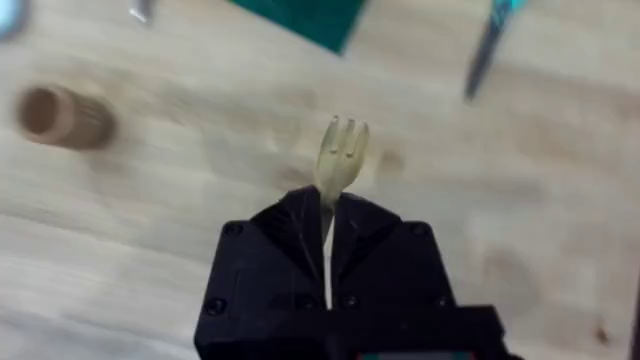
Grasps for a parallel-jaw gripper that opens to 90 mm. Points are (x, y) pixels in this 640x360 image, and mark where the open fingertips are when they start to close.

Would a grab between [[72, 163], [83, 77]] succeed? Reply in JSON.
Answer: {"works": true}

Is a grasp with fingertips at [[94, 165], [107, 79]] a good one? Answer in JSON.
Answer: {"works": false, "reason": "slips"}

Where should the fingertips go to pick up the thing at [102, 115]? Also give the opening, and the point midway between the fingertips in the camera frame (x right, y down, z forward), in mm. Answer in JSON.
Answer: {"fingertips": [[55, 157], [79, 82]], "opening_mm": 80, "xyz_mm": [-260, -56, 370]}

